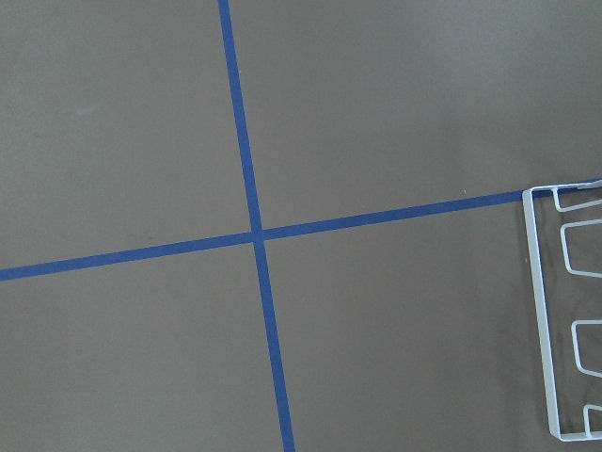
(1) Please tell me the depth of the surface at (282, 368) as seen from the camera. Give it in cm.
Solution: It's about 40.1 centimetres away.
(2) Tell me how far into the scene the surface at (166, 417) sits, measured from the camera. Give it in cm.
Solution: Somewhere near 39.4 centimetres.
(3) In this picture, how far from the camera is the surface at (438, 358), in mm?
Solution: Roughly 403 millimetres.
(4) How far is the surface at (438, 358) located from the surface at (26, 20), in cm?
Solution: I'd say 51.1 centimetres.
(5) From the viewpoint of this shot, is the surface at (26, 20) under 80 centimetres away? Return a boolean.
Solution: True
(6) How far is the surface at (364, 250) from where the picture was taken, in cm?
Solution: It's 41.2 centimetres away.
